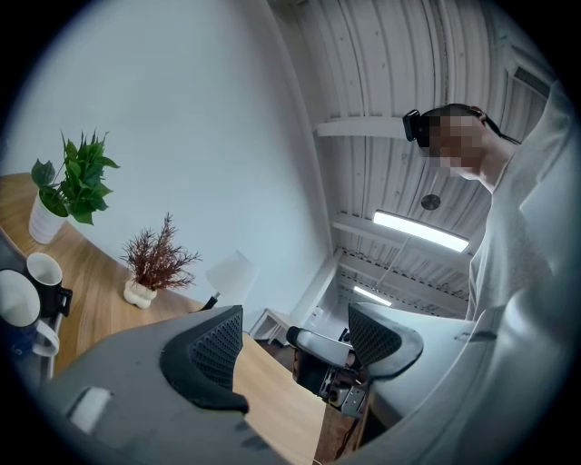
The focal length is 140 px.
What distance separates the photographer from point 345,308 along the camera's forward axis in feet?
10.400

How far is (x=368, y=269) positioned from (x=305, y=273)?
1518 millimetres

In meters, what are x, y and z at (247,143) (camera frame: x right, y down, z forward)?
(-0.379, -0.743, 0.990)

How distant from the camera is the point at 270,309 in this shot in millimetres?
1825

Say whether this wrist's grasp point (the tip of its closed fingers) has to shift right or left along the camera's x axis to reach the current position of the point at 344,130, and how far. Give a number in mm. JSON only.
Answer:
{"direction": "right", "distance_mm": 548}

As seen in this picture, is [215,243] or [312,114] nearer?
[215,243]

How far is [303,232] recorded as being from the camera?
1.956 m

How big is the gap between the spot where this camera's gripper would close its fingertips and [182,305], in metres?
0.669

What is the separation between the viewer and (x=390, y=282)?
240.0 centimetres

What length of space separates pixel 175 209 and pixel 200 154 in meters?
0.406

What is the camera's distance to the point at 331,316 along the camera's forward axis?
3120 millimetres

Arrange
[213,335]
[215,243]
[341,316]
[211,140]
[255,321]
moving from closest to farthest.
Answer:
[213,335], [211,140], [215,243], [255,321], [341,316]

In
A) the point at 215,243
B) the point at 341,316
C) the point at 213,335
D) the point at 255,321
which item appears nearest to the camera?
the point at 213,335

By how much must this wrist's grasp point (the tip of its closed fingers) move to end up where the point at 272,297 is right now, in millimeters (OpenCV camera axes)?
(-292, 852, 1704)

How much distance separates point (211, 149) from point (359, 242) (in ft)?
9.004

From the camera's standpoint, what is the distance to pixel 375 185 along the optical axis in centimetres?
169.9

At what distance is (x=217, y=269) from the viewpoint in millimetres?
491

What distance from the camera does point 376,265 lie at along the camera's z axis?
2737 millimetres

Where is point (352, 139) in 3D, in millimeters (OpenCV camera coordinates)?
(746, -1176, 1440)

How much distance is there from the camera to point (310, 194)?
1864 millimetres

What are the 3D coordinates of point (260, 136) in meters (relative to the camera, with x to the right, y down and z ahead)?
(-0.290, -0.854, 1.047)

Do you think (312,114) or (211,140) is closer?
(211,140)

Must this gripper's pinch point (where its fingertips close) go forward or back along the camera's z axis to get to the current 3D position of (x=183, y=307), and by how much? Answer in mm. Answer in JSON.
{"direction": "forward", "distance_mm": 357}

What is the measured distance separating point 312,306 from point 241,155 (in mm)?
2592

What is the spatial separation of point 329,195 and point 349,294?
9.740ft

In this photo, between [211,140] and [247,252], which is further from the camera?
[247,252]

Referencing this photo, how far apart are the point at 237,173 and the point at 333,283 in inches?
135.05
